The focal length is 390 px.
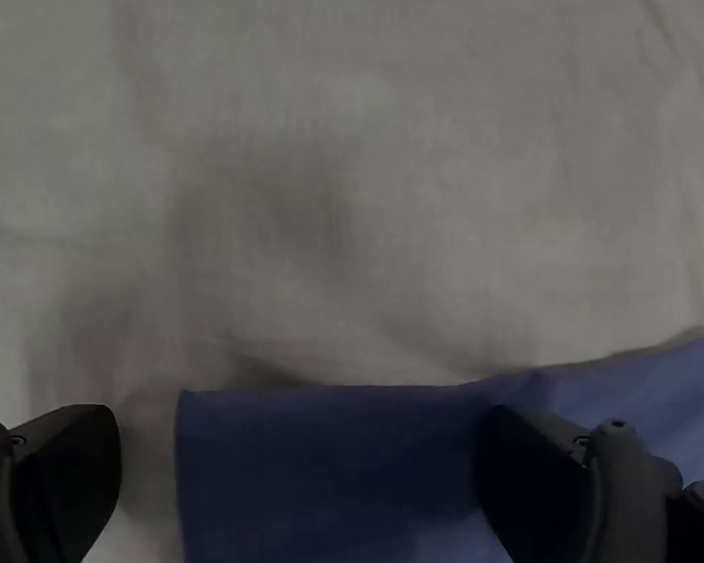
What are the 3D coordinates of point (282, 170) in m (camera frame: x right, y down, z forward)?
(-0.020, -0.032, 0.109)

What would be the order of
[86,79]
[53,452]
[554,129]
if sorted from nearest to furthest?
1. [53,452]
2. [86,79]
3. [554,129]

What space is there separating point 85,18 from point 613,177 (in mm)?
241

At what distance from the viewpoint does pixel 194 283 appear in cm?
9.4

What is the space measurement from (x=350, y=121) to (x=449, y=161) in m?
0.035

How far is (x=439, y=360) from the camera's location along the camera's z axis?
99 mm

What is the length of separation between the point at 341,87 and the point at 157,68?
69 millimetres

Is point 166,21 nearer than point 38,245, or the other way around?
point 38,245

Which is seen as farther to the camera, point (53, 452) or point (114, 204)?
point (114, 204)

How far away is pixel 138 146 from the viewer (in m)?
0.104

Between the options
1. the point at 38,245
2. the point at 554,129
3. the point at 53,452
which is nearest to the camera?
the point at 53,452

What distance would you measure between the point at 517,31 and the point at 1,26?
0.269 m

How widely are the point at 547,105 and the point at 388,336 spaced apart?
0.398 ft

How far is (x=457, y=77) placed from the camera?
0.452ft

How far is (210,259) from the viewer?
0.097 metres

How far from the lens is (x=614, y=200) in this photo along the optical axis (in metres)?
0.131

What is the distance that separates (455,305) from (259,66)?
10.4 cm

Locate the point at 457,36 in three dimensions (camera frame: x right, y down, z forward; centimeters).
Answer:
(5.1, -10.6, 14.9)

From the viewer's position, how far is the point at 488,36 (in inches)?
6.07

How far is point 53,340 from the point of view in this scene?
0.268 feet

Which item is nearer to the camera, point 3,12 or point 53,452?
point 53,452

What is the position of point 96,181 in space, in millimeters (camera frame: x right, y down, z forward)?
(-76, -28, 98)

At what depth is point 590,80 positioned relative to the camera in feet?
0.522
